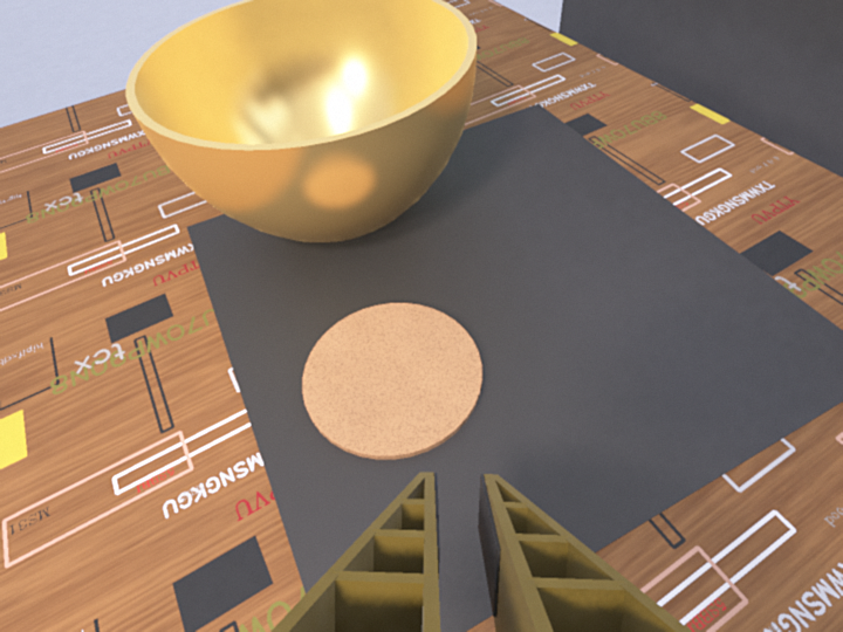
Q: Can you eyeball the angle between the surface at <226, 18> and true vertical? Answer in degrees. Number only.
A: 2
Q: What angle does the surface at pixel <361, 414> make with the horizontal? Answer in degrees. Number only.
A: 0
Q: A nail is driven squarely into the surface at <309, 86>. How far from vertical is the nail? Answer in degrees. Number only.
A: 62
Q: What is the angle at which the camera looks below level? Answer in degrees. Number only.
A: 51
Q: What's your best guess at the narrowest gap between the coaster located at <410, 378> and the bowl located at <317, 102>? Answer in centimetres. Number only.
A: 4.5
